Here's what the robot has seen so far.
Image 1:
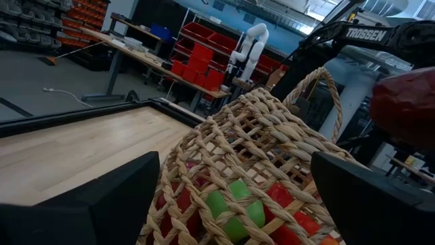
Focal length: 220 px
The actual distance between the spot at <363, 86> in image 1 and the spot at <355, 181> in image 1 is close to 198.8 inches.
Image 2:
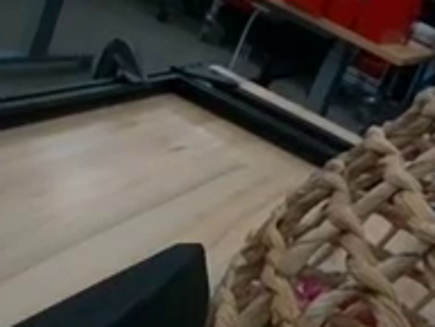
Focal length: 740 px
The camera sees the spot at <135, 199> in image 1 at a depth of 3.2 inches.
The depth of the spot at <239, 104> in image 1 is 8.5 inches.
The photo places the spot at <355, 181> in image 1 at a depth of 3.0 inches.
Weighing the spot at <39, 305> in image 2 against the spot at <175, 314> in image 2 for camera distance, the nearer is the spot at <175, 314> in image 2.
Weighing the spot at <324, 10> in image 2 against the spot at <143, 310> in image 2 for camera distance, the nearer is the spot at <143, 310> in image 2.
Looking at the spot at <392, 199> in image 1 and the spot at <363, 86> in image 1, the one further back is the spot at <363, 86> in image 1.
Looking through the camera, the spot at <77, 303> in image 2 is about 3.6 inches away.
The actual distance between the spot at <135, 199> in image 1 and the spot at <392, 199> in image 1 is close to 3.3 inches.
